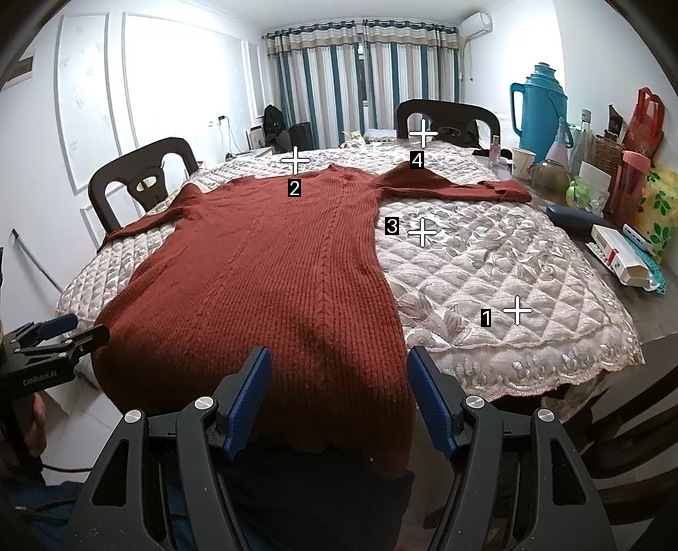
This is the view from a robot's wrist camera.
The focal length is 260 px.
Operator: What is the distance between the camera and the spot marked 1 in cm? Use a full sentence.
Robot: From the lens, the spot marked 1 is about 18.5 cm away.
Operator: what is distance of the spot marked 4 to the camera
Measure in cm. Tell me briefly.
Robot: The depth at the spot marked 4 is 367.5 cm.
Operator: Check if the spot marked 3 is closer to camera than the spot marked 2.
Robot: yes
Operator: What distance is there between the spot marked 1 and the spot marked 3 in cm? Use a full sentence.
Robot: The segment joining the spot marked 1 and the spot marked 3 has a length of 15.2 cm.
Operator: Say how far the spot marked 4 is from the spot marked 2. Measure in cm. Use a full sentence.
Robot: The spot marked 4 and the spot marked 2 are 401.3 cm apart.
